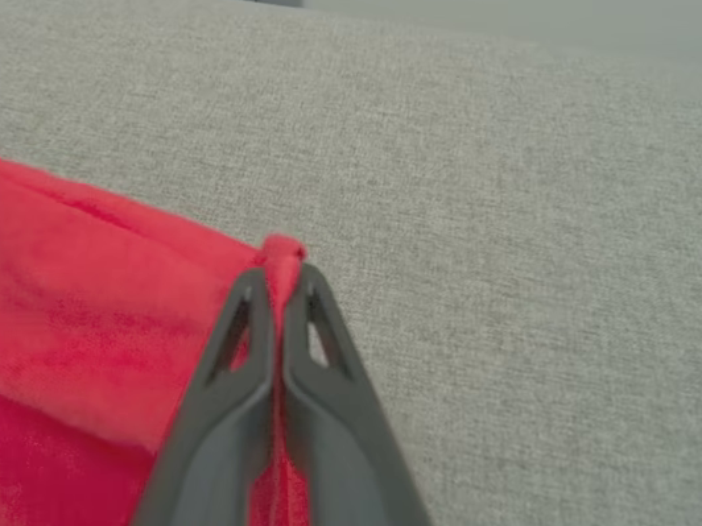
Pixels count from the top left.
farther one between the point at column 226, row 95 and the point at column 78, row 458: The point at column 226, row 95.
the point at column 284, row 13 to the point at column 25, row 95 depth separation: 0.07m.
the point at column 520, row 309 depth from viewpoint: 0.19m.
the point at column 663, row 278 distance from viewpoint: 0.21m.
